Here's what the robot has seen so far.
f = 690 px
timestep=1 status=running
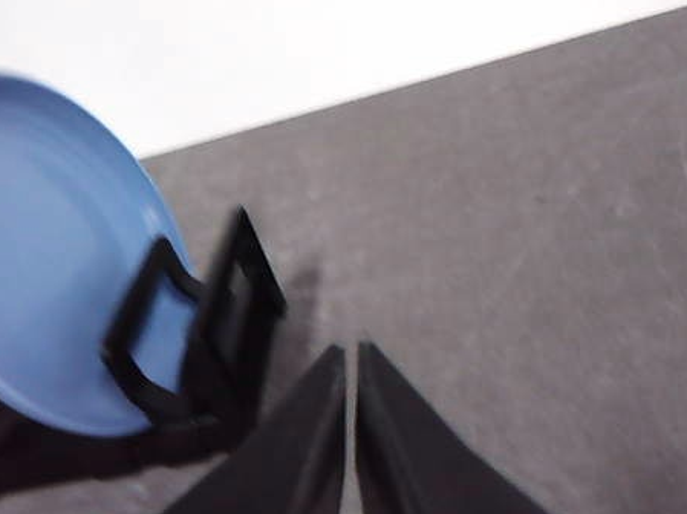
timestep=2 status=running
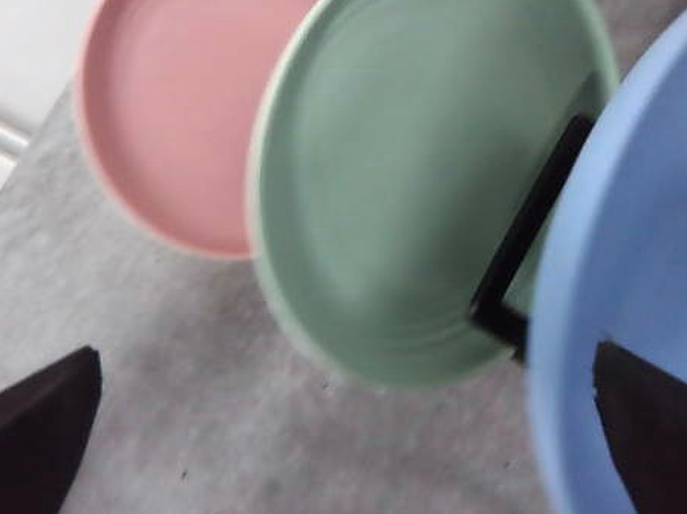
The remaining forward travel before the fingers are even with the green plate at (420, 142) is 19.6 centimeters.
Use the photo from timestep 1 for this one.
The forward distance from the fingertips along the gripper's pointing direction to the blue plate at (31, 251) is 22.9 centimeters.
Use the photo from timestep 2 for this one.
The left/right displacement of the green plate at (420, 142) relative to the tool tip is 3.2 centimeters right.
